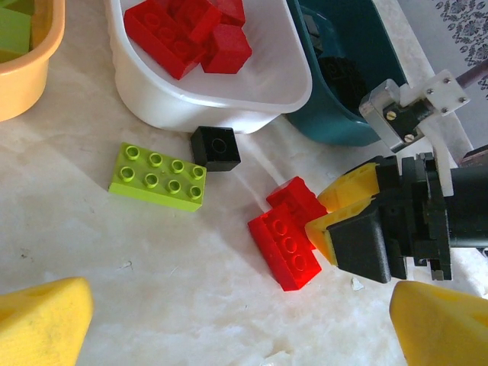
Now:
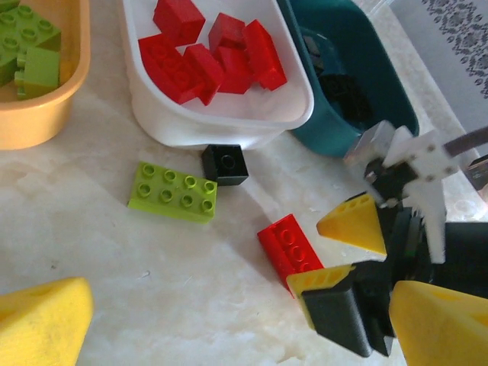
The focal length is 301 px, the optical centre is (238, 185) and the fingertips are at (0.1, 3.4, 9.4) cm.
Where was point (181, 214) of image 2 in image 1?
[166, 200]
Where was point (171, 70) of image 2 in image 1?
[166, 40]
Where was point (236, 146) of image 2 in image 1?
[228, 129]
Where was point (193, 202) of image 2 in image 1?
[180, 188]
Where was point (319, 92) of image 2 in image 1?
[318, 74]
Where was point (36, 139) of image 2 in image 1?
[4, 113]
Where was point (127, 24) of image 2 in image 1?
out of view
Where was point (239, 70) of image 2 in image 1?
[232, 48]
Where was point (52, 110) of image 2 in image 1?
[21, 80]
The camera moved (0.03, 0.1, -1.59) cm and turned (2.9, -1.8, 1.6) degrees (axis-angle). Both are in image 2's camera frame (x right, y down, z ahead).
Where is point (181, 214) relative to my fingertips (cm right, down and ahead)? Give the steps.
Match in image 1: (166, 200)
Lens distortion: small
Corrected for the turn = (166, 200) rotated by (-2.9, 1.8, -1.6) degrees = (176, 217)
Parallax in x = 176 - 181 = -5 px, too small to triangulate
Estimated depth ≈ 22.9 cm
Right of the camera = (x - centre x) · depth / focal length = (181 - 238) · 22.9 / 301 = -4.3 cm
Down from the camera = (y - centre y) · depth / focal length = (214 - 185) · 22.9 / 301 = 2.2 cm
Offset = (right, down, depth) - fingertips = (-4.3, 2.2, 22.9) - (0.1, 3.4, 9.4) = (-4.4, -1.2, 13.5) cm
Is that point where the fingertips would close? no
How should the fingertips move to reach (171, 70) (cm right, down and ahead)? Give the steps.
Match in image 1: (166, 40)
Lens distortion: small
Corrected for the turn = (166, 40) rotated by (-2.9, 1.8, -1.6) degrees = (174, 61)
Parallax in y = 61 - 70 = -9 px, too small to triangulate
Estimated depth ≈ 26.9 cm
Right of the camera = (x - centre x) · depth / focal length = (171 - 238) · 26.9 / 301 = -6.0 cm
Down from the camera = (y - centre y) · depth / focal length = (70 - 185) · 26.9 / 301 = -10.3 cm
Offset = (right, down, depth) - fingertips = (-6.0, -10.3, 26.9) - (0.1, 3.4, 9.4) = (-6.1, -13.7, 17.5) cm
Is that point where the fingertips would close? no
